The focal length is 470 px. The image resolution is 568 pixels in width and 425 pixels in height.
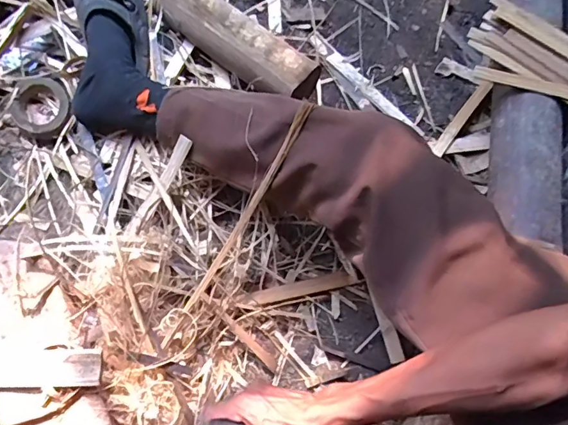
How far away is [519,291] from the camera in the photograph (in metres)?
0.458

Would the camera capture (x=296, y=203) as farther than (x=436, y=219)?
Yes

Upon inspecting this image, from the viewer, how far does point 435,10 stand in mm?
899

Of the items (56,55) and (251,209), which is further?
(56,55)

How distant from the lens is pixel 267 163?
567 mm

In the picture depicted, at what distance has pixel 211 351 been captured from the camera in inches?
24.68

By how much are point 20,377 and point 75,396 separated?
0.071 meters

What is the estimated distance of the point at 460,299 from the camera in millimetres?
465

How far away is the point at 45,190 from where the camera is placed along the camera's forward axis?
666 millimetres

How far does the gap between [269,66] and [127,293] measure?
0.386m

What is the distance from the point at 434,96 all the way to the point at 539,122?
0.661ft

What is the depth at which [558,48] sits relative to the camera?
67.7 cm

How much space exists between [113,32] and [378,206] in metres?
0.473

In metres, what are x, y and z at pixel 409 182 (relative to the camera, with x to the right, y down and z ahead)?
(0.124, -0.030, 0.488)

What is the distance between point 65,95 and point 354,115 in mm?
466

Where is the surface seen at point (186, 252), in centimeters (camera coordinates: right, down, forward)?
(-14.0, 5.7, 64.7)

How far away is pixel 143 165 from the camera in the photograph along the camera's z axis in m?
0.660

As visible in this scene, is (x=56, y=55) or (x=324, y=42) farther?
(x=324, y=42)

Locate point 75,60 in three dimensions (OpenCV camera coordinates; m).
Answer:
(-0.337, -0.244, 0.727)

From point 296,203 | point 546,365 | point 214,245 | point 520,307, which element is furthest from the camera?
point 214,245

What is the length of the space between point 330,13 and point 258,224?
0.422 metres

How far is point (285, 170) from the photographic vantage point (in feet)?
1.805

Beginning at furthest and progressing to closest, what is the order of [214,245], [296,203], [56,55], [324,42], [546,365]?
1. [324,42]
2. [56,55]
3. [214,245]
4. [296,203]
5. [546,365]
